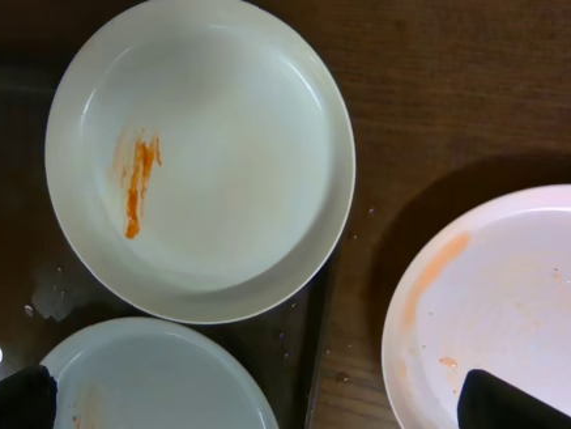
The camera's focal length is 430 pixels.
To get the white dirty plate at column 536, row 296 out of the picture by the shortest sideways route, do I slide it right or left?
right
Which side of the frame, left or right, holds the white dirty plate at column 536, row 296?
right
